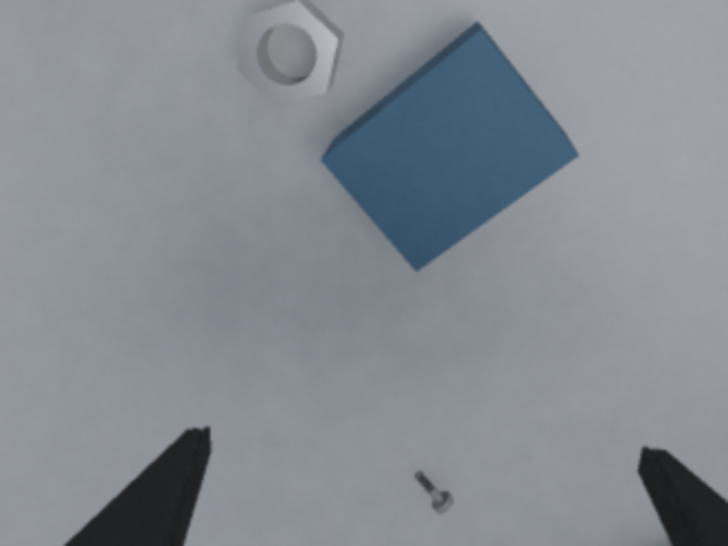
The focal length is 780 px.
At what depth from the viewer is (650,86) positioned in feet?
0.88

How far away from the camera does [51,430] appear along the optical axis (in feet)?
1.17

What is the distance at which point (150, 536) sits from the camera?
13.5cm

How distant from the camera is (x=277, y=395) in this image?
13.17 inches

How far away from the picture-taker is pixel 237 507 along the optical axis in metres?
0.36

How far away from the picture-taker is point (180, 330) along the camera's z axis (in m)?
0.33

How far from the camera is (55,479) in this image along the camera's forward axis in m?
0.36
